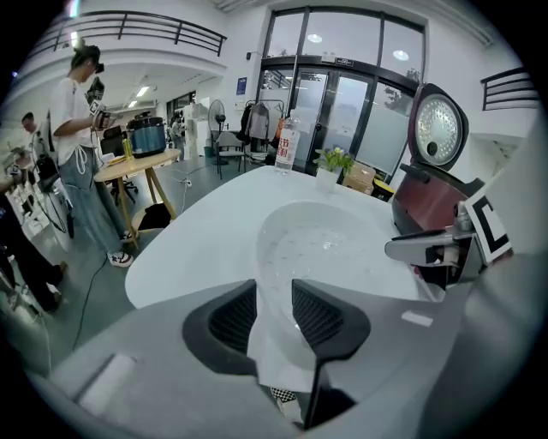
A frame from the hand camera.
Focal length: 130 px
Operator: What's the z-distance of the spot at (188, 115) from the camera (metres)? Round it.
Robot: Roughly 2.82 metres.
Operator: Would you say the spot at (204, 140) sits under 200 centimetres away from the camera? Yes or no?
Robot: no
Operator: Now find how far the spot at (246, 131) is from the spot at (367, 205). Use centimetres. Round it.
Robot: Around 297 centimetres.
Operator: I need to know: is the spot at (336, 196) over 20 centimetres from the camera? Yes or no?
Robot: yes
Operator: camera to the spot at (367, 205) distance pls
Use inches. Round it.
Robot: Looks like 15 inches.
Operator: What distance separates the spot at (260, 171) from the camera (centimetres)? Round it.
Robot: I'd say 46 centimetres.
